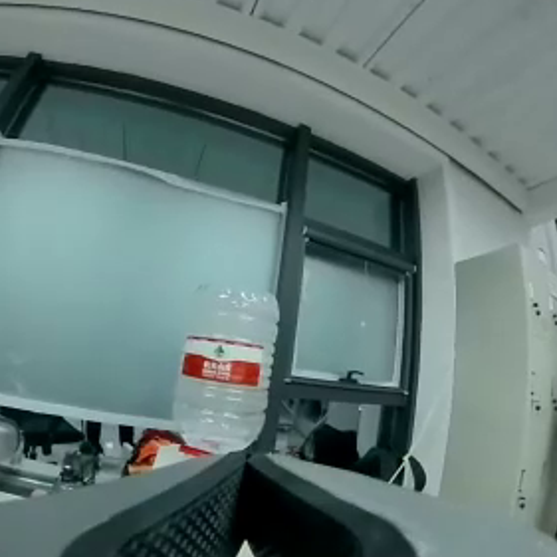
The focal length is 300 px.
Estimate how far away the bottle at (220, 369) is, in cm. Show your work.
Real size ~ 20.6 cm
Opposite edges: (181, 364), (267, 377)
Size in pixels = sqrt((267 - 181)**2 + (377 - 364)**2) = 87 px
Distance = focal length * real size / size in pixels = 300 * 20.6 / 87 = 71.0 cm
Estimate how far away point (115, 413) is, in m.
1.185
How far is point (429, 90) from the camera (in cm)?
141.1
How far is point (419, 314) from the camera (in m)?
1.649
